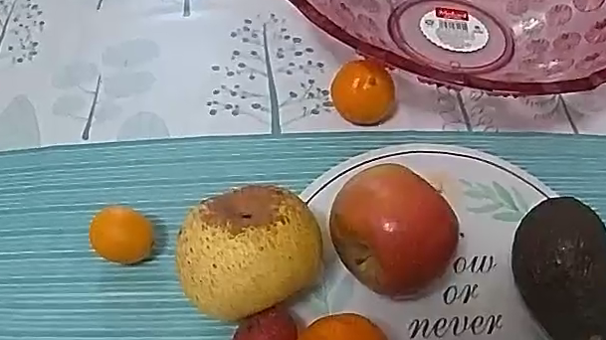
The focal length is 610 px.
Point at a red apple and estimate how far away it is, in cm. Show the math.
Pixel: (395, 230)
Endpoints: (346, 183), (440, 277)
Size in the image = sqrt((440 - 346)^2 + (277 - 183)^2) = 133 px
Real size ≈ 6.5 cm
Distance from the camera = focal length * real size / size in the image = 610 * 6.5 / 133 = 29.8 cm
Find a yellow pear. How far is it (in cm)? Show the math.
Pixel: (248, 252)
Endpoints: (178, 278), (318, 223)
Size in the image = sqrt((318 - 178)^2 + (278 - 223)^2) = 150 px
Real size ≈ 7.0 cm
Distance from the camera = focal length * real size / size in the image = 610 * 7.0 / 150 = 28.5 cm
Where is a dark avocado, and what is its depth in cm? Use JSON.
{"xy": [566, 274], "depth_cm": 27.9}
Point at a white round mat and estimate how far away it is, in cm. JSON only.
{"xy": [490, 205], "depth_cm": 35.5}
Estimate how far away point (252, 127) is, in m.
0.39
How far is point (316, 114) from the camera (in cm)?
39.6
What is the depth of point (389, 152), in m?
0.38
